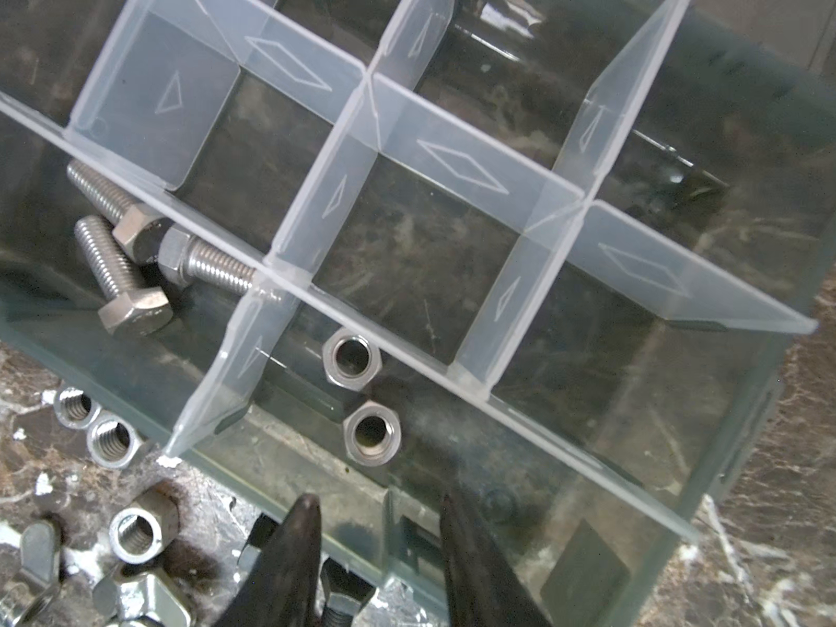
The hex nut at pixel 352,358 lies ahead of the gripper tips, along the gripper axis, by 6.9 centimeters.
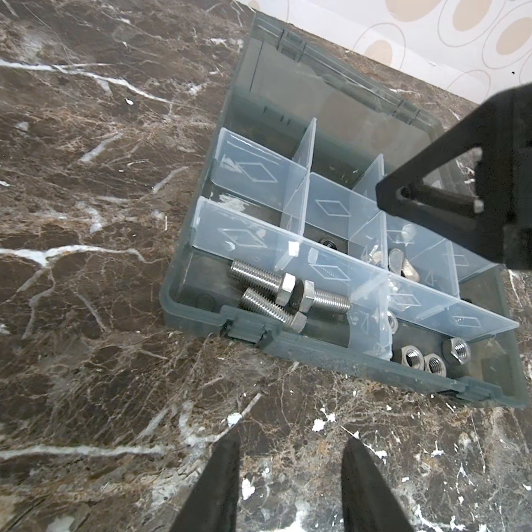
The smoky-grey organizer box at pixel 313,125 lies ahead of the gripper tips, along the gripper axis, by 24.2 centimeters.
